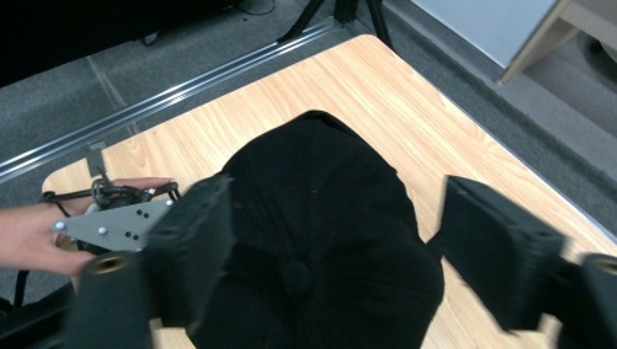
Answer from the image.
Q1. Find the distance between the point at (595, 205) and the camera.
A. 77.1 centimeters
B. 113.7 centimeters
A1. B. 113.7 centimeters

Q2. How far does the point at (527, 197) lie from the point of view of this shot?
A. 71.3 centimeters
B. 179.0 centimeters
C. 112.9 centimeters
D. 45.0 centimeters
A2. D. 45.0 centimeters

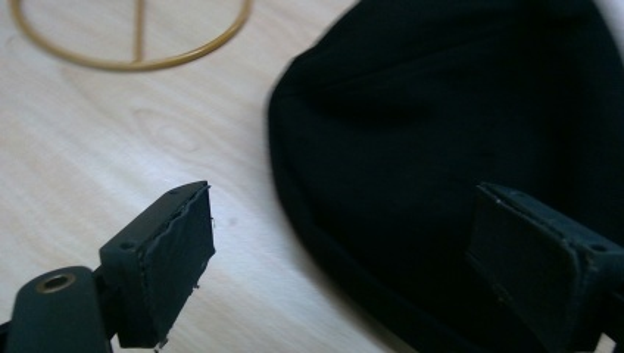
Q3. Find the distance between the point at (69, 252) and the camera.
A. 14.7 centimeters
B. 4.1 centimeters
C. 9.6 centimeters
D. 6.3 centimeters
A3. A. 14.7 centimeters

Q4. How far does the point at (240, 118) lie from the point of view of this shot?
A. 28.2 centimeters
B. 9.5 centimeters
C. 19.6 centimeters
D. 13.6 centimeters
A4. C. 19.6 centimeters

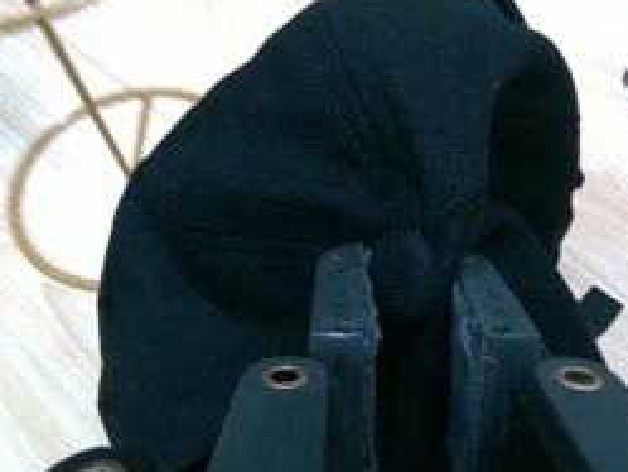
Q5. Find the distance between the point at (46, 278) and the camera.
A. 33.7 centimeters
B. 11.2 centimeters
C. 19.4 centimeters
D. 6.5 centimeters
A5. A. 33.7 centimeters

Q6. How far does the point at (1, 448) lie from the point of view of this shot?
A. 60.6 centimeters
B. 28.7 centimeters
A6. B. 28.7 centimeters

